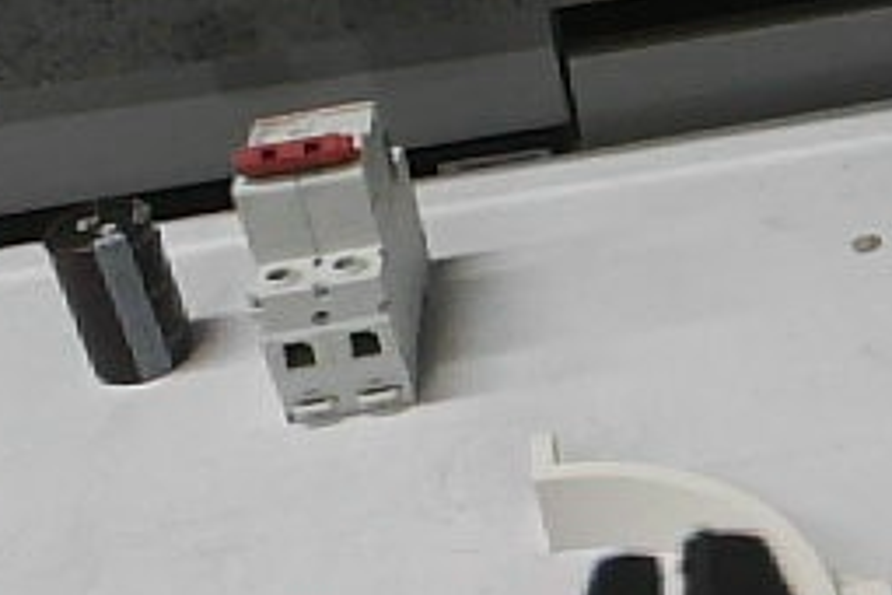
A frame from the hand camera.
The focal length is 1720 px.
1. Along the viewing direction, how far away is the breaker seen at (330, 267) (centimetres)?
About 44.9 centimetres from the camera.
